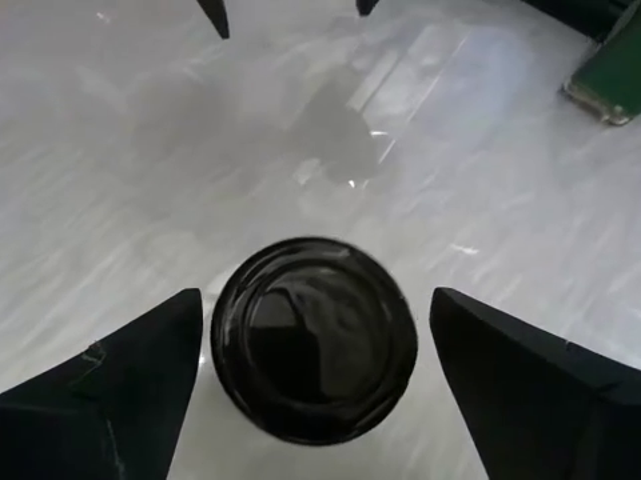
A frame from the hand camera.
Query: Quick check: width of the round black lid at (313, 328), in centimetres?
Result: Just about 4.4 centimetres.
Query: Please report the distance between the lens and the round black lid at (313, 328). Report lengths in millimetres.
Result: 95 millimetres or so.
